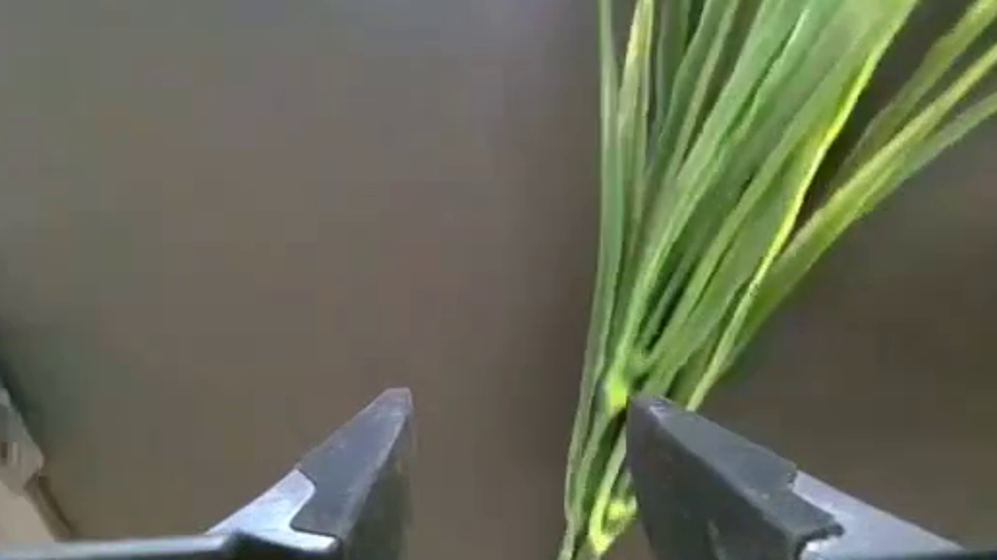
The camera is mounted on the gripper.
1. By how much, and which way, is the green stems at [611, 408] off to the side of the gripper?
right by 1.2 centimetres
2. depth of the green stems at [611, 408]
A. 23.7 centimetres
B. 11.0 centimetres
B
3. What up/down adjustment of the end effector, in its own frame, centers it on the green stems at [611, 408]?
up by 0.1 centimetres
